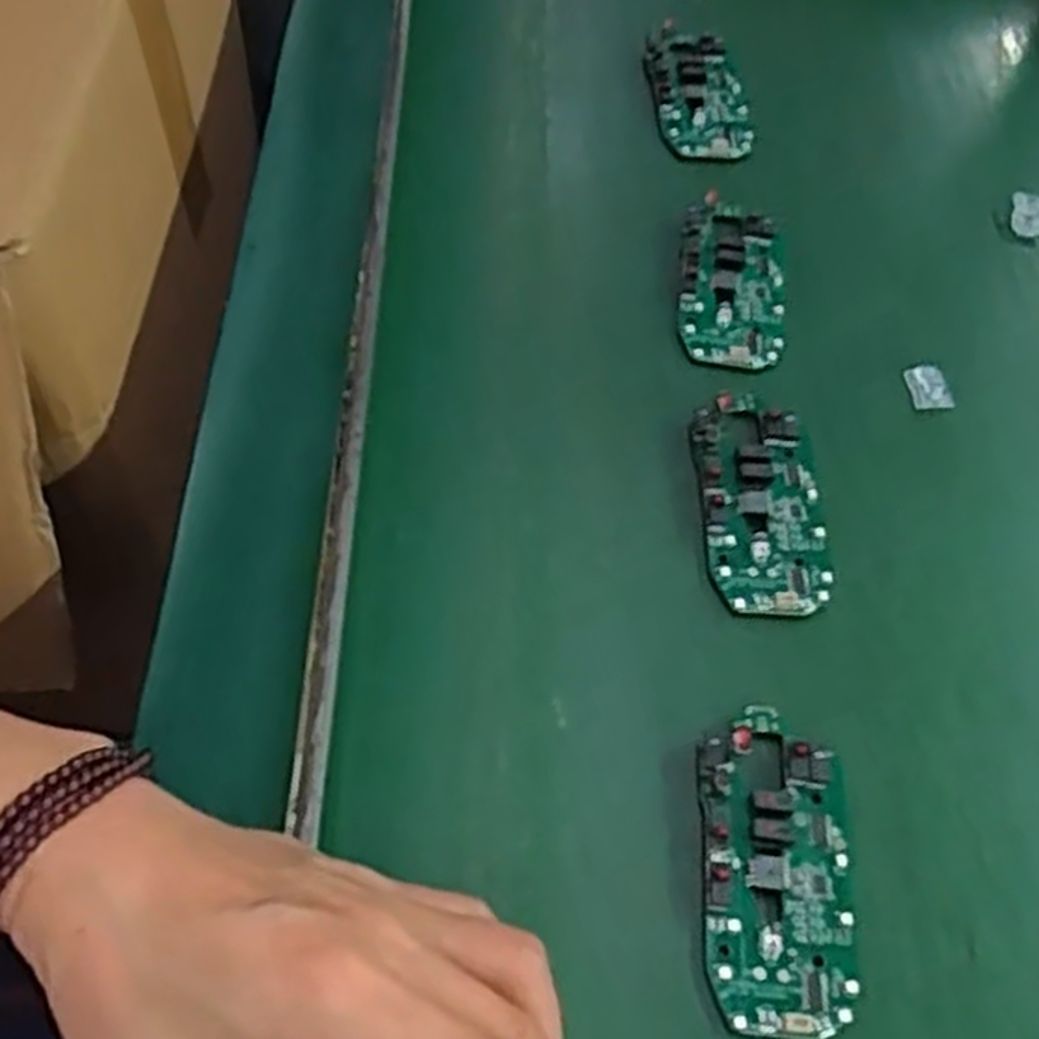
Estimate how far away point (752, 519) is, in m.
0.403
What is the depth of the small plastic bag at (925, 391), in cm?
44.8
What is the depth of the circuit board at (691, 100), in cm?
54.4
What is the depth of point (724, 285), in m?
0.461
